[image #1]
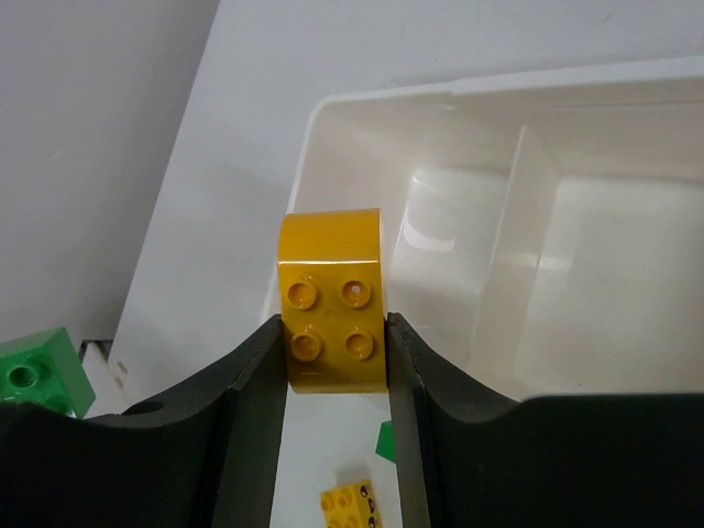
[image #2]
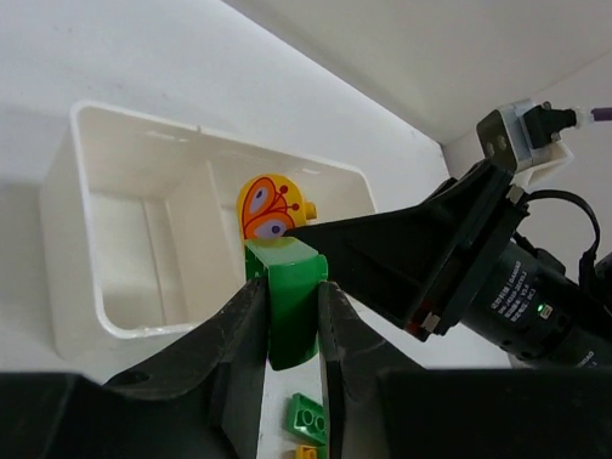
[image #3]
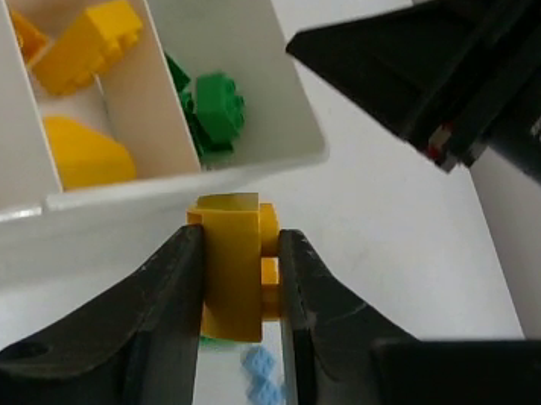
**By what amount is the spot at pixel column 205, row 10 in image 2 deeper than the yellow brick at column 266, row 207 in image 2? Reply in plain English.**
By about 30.4 cm.

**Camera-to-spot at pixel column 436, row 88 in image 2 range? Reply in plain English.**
Its depth is about 84.7 cm.

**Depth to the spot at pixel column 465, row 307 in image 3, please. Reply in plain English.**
The camera is 63.3 cm from the spot at pixel column 465, row 307 in image 3.

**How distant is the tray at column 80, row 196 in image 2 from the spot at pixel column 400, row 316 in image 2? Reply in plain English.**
About 17.9 cm apart.

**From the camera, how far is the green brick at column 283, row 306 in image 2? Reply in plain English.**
Depth: 13.9 cm.

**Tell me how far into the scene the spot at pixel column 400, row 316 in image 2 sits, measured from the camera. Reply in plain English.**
Somewhere near 24.3 cm.

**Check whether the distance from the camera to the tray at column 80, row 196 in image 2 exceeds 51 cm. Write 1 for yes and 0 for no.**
0

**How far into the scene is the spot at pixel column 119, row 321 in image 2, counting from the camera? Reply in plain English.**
That's 33.2 cm.

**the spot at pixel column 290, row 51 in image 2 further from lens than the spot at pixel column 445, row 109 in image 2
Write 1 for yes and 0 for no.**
0

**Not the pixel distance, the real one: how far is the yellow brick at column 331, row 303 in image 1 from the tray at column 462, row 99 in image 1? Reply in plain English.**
About 11.2 cm apart.

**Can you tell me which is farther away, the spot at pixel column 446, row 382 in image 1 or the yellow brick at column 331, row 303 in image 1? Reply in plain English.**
It would be the yellow brick at column 331, row 303 in image 1.

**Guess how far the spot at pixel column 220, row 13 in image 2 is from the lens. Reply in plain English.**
The camera is 58.8 cm from the spot at pixel column 220, row 13 in image 2.

